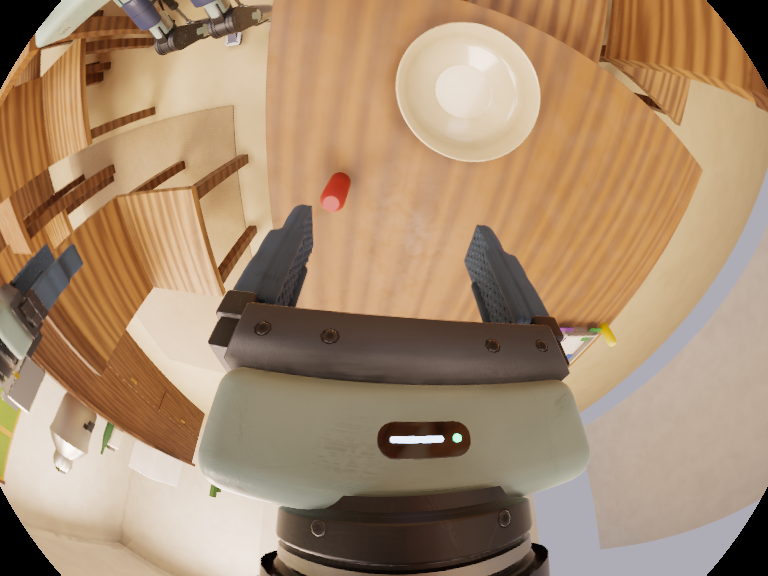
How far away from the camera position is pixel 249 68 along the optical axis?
0.686 meters

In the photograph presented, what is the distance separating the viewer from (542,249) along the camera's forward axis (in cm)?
43.3

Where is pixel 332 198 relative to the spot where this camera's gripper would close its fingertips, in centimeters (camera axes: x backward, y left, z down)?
(-14.5, 6.7, -7.5)

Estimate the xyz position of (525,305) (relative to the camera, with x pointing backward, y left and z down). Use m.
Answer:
(-0.095, -0.058, 0.007)

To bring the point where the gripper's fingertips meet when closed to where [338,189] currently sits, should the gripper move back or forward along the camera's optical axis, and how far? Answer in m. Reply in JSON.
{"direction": "forward", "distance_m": 0.149}

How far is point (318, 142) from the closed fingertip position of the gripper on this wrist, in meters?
0.255

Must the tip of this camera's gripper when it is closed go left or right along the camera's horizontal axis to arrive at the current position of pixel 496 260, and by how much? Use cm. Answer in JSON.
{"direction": "right", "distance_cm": 4.9}

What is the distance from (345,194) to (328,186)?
0.95 inches

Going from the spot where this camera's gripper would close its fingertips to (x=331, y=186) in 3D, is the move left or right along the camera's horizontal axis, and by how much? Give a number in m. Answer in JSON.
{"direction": "left", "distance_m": 0.071}

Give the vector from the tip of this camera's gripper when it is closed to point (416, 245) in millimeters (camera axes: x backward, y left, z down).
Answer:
(-284, -49, -40)

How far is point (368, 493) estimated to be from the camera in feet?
0.119

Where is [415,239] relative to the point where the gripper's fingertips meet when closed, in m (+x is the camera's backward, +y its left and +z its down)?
(-0.276, -0.047, -0.049)

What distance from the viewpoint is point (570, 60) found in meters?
0.200

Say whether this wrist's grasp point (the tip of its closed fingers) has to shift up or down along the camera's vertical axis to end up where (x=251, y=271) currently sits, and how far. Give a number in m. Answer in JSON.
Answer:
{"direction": "down", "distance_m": 0.026}

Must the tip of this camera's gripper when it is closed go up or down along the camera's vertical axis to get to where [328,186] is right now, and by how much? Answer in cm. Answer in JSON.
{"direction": "up", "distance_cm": 9.5}

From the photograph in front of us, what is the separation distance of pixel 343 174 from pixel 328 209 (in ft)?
0.246

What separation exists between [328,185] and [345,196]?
0.027 meters

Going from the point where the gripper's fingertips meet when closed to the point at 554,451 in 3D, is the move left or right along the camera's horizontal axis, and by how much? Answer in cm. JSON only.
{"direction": "right", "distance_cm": 3.3}

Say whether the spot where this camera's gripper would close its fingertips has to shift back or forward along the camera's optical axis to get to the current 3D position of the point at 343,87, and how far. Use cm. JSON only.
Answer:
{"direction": "forward", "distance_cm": 11.3}

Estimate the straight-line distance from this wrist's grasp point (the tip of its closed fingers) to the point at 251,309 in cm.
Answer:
10.2
